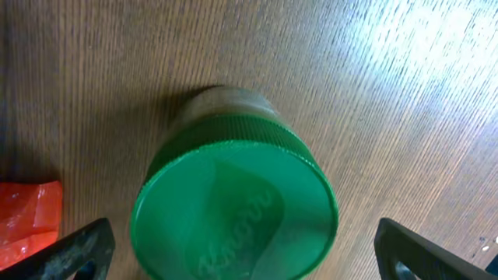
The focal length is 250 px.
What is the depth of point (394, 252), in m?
0.080
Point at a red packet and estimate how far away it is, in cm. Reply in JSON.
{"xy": [29, 201], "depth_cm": 14.2}
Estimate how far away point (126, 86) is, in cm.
13.9
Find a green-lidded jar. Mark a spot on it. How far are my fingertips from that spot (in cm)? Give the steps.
Where the fingertips would meet: at (246, 231), depth ≈ 9.5 cm
Green-lidded jar: at (236, 215), depth ≈ 7.8 cm
Ahead = object depth − fingertip depth = 7.8 − 9.5 = -1.7 cm
Right of the fingertips ≈ -0.3 cm
Down from the fingertips ≈ -1.1 cm
Total distance = √(ahead² + right² + down²) = √((-1.7)² + (-0.3)² + (-1.1)²) = 2.0 cm
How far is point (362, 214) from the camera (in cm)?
19.2
